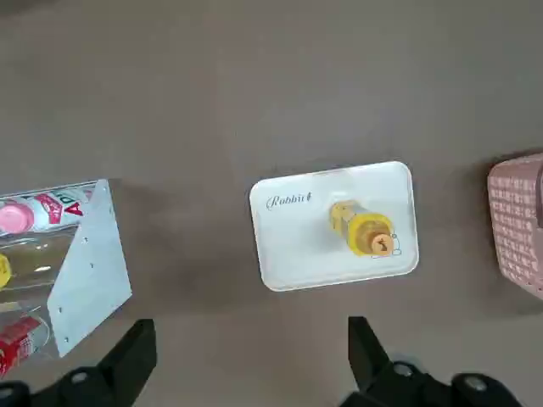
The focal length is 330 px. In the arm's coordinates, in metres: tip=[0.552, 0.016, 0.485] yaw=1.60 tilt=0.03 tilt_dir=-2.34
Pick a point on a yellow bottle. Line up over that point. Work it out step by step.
Yellow bottle: pixel (366, 231)
Spot straight below the gripper: (273, 209)
Offset right in the image ≈ 0.131 m
Offset up in the image ≈ -0.010 m
Image right, in the arm's axes = (cos(yaw), sin(yaw)) = (cos(1.60), sin(1.60)) = (-0.029, 1.000)
Image up, in the arm's axes = (-sin(yaw), cos(yaw)) = (-1.000, -0.029)
Move = offset right × image right + offset up × image up = 0.131 × (-0.029, 1.000) + (-0.010) × (-1.000, -0.029) = (0.006, 0.131) m
Target = tip + move = (0.552, 0.016) + (0.006, 0.131) = (0.558, 0.147) m
Distance to move = √(0.006² + 0.131²) = 0.131 m
Lined up before moving (within 0.02 m)? 0.131 ≥ 0.02, so no
